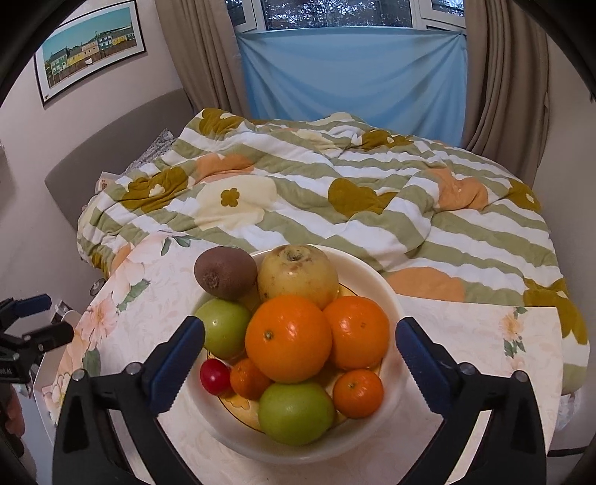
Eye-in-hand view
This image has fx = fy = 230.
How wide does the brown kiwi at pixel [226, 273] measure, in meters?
Best guess: 0.054 m.
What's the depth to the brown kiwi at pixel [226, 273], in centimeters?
Maybe 16.9 cm.
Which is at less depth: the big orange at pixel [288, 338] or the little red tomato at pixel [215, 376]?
The big orange is closest.
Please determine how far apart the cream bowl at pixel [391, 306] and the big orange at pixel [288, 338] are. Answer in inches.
I get 3.9 in.
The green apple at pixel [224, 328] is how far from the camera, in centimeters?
Around 16.7 cm.
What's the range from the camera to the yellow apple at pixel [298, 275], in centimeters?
17.4 cm.
